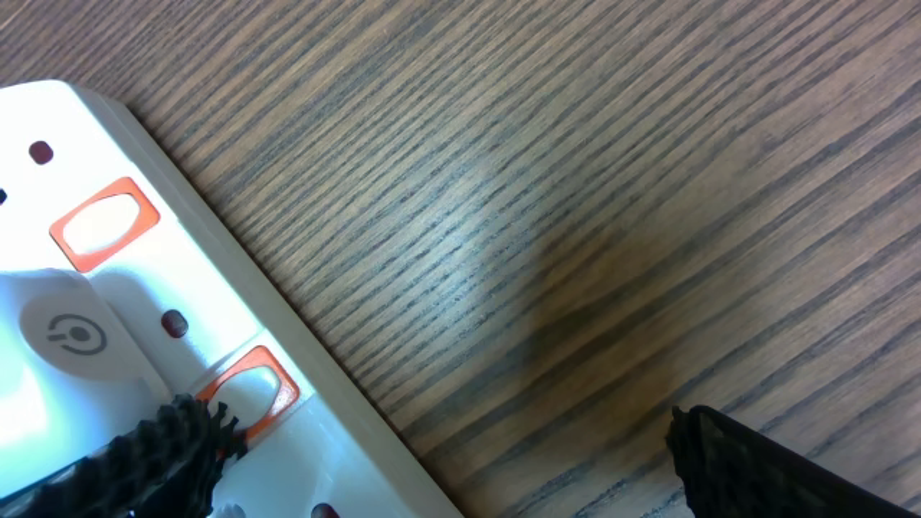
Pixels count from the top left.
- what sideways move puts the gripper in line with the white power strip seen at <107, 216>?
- 0.085 m left
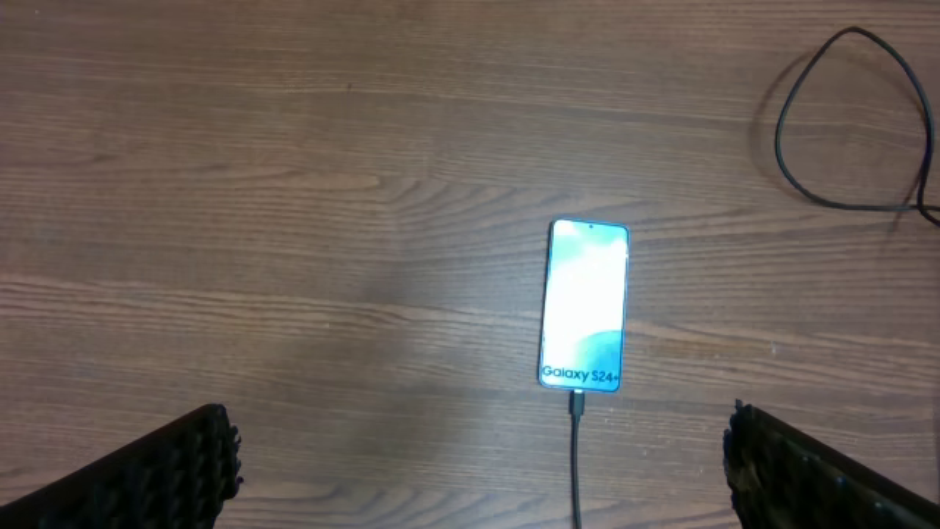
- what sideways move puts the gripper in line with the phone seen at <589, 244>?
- 0.112 m right
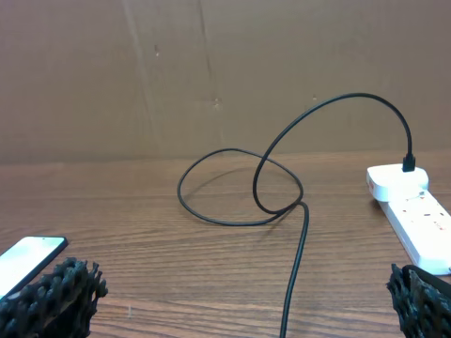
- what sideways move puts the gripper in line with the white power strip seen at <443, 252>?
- 0.196 m right
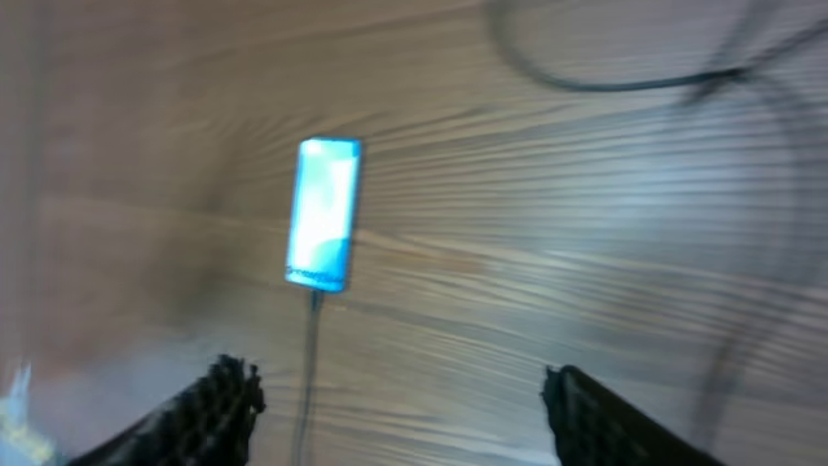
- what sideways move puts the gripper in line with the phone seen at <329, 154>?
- 0.087 m left
